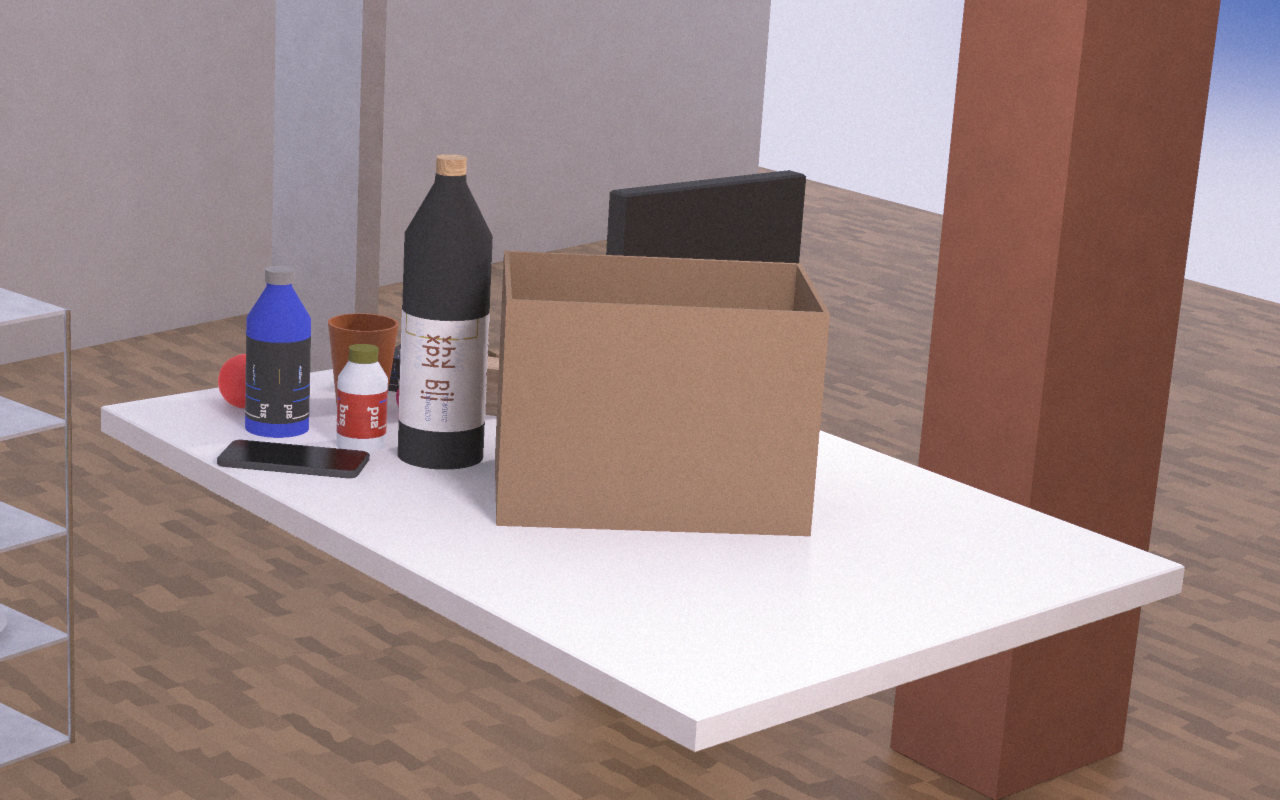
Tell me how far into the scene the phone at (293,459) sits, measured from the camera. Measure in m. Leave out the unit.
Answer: 2.3
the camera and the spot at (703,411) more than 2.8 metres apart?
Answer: No.
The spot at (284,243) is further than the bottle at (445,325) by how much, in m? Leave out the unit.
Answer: 2.3
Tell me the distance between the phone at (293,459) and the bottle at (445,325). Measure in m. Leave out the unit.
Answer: 0.2
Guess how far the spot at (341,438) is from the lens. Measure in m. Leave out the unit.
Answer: 2.4
